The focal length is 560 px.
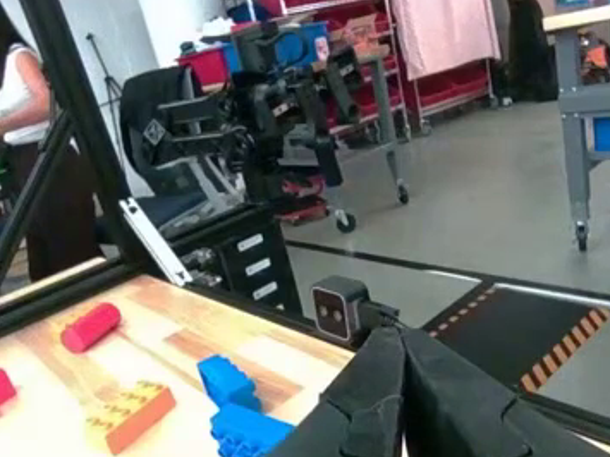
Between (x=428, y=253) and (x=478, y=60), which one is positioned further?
(x=478, y=60)

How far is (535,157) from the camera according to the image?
9.310 ft

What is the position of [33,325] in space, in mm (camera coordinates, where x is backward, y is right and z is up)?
(-559, -265, -96)

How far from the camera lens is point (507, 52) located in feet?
12.944

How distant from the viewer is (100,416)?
1.222 ft

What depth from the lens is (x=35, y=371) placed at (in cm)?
47.3

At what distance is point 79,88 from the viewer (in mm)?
717

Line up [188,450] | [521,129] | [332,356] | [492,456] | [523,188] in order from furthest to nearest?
[521,129], [523,188], [332,356], [188,450], [492,456]

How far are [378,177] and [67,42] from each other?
250.0cm

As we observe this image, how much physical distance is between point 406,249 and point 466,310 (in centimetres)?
63.6

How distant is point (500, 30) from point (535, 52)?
332 millimetres

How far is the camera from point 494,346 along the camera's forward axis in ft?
4.532

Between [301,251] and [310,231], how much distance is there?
0.789ft

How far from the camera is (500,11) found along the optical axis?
3873 mm

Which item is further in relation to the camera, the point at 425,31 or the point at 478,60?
the point at 478,60

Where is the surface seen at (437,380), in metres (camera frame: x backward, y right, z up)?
(-0.079, 0.019, -0.022)

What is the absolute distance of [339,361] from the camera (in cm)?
38.1

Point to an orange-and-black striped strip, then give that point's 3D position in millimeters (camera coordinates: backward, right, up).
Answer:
[567, 346], at (-1319, 653, -292)
